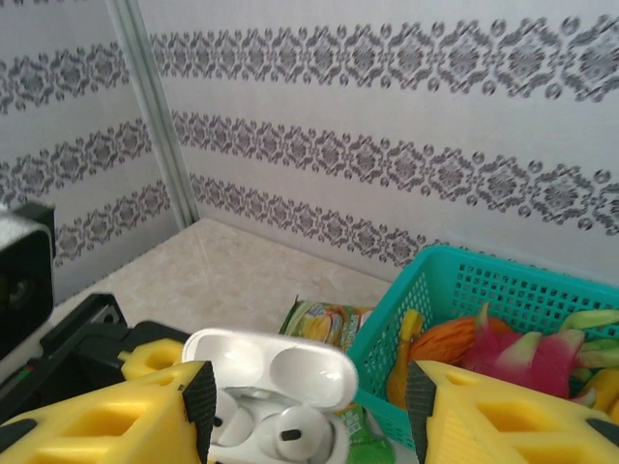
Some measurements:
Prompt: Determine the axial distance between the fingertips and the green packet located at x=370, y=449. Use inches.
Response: 7.2 inches

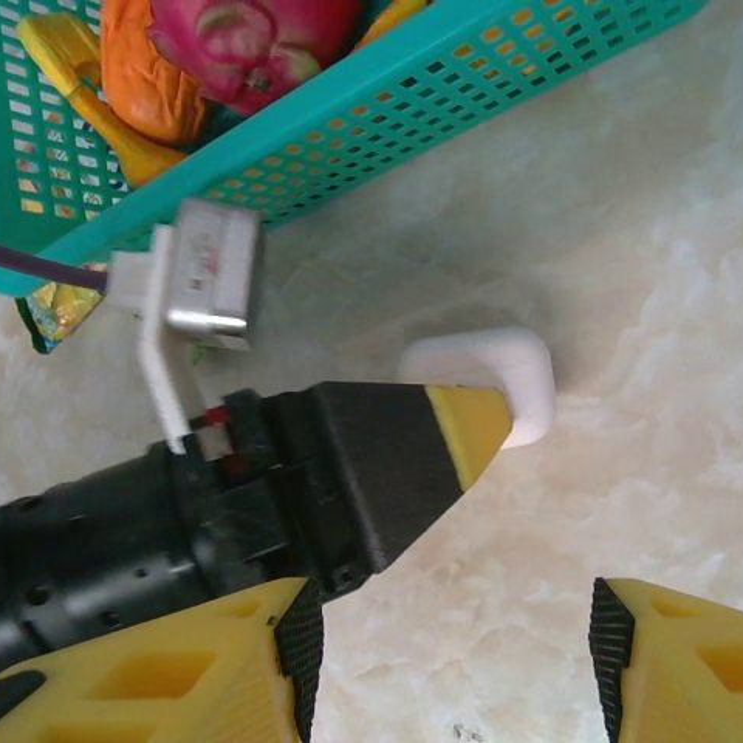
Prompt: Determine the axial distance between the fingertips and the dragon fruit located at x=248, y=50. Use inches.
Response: 8.1 inches

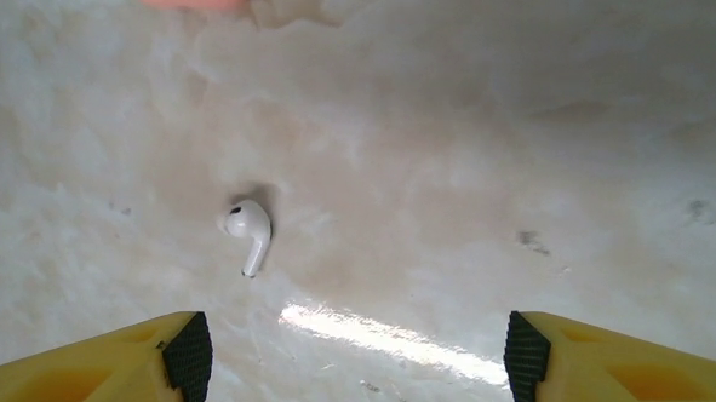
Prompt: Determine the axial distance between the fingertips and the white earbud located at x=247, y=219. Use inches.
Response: 3.5 inches

